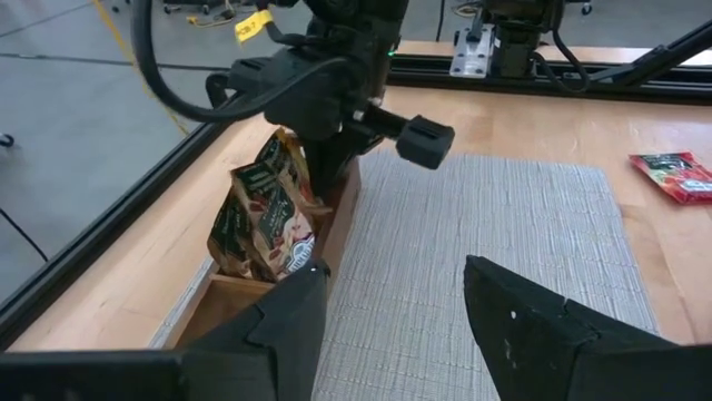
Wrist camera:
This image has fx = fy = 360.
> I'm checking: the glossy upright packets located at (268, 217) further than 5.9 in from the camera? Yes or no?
yes
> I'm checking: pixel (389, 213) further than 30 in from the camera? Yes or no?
no
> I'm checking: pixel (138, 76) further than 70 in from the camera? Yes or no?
yes
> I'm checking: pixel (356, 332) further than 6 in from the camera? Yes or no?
yes
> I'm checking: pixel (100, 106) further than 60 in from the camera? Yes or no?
yes
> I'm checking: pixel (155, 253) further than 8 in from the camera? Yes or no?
yes
